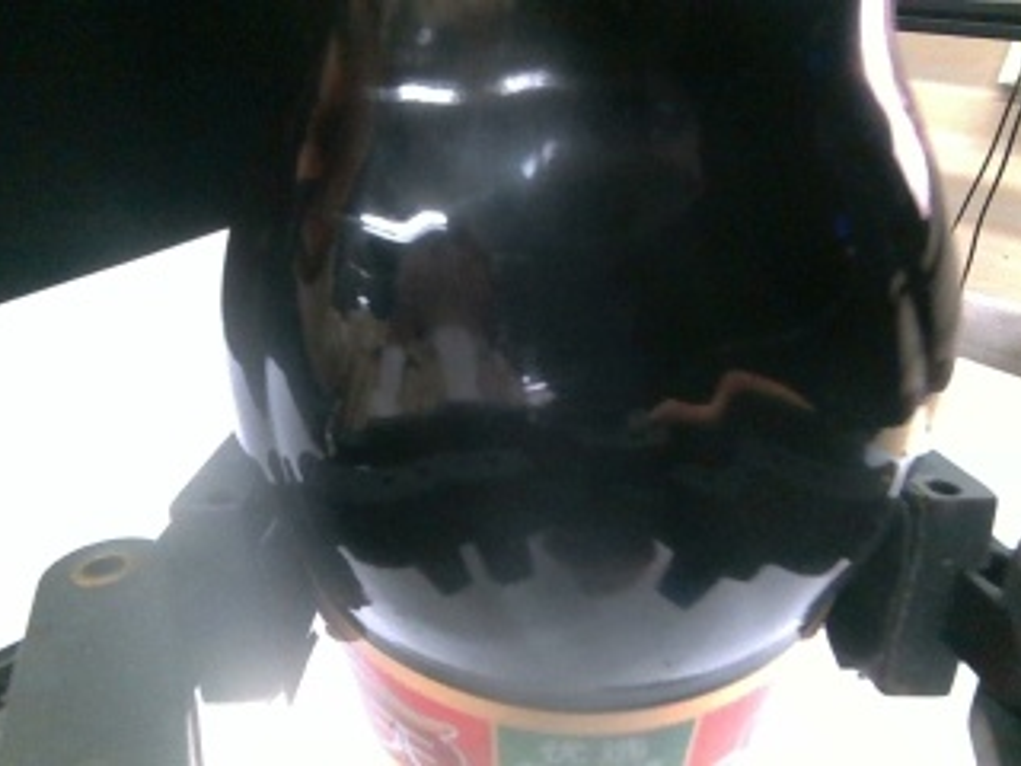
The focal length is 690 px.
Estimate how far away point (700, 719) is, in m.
0.075
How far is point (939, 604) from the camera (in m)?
0.076
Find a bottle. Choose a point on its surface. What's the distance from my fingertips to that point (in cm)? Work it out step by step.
Where the fingertips would meet: at (541, 435), depth ≈ 11.2 cm
Bottle: at (595, 285), depth ≈ 5.3 cm
Forward = object depth - fingertip depth = 5.3 - 11.2 = -5.9 cm
Right of the fingertips ≈ -0.1 cm
Down from the fingertips ≈ -1.6 cm
Distance = √(forward² + right² + down²) = √((-5.9)² + (-0.1)² + (-1.6)²) = 6.1 cm
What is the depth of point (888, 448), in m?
0.061
